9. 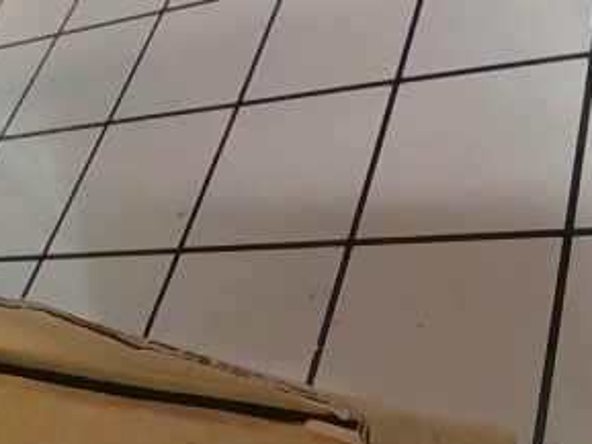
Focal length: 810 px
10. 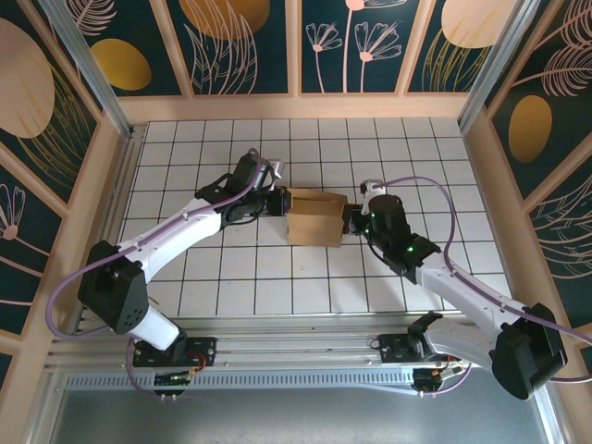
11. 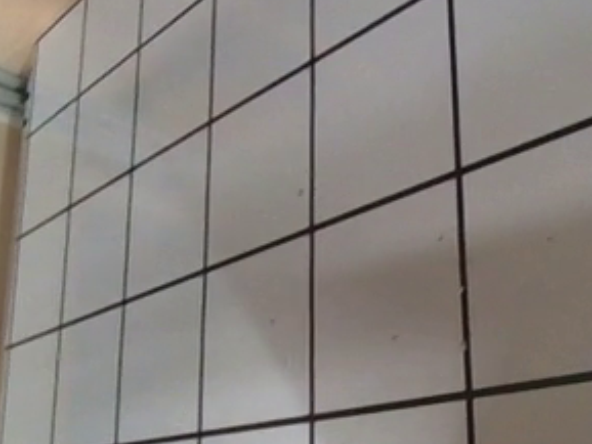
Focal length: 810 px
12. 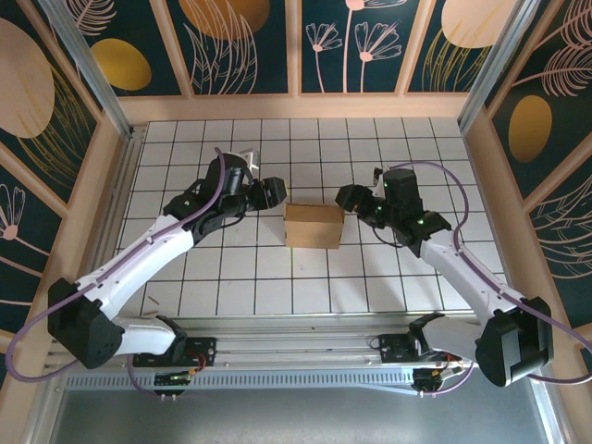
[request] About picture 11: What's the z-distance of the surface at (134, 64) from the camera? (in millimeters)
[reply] Roughly 650 mm from the viewpoint.
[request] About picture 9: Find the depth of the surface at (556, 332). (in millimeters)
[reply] It's about 293 mm away.
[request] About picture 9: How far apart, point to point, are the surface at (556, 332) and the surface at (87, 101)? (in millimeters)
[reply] They're about 371 mm apart.
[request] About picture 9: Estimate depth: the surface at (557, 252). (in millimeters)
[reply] Around 314 mm.
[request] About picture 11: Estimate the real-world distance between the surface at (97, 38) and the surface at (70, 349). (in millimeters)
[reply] About 264 mm, straight-line.
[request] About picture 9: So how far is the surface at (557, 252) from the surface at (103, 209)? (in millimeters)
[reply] roughly 268 mm
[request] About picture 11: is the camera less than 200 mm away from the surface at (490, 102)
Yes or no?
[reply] No
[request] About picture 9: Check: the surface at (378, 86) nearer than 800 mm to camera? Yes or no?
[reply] Yes
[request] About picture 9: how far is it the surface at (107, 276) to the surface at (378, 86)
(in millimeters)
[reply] It's about 173 mm.
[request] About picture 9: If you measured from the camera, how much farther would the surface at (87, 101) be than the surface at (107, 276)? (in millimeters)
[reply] Estimated 119 mm.
